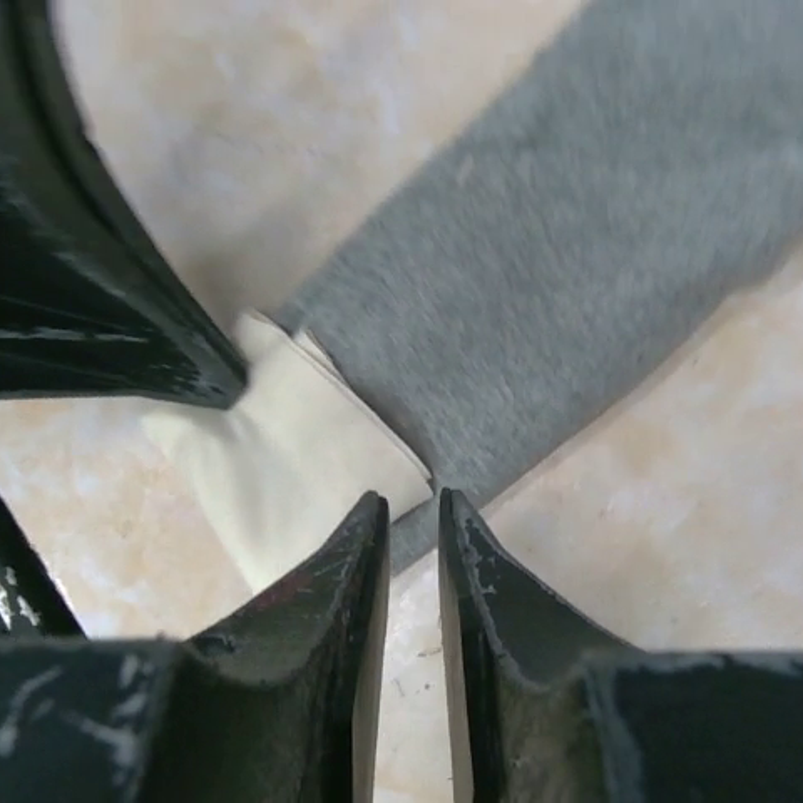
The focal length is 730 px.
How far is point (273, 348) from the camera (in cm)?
22.1
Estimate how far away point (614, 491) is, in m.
0.201
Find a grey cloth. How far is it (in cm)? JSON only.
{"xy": [623, 196], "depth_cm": 21.2}
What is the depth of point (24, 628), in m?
0.233
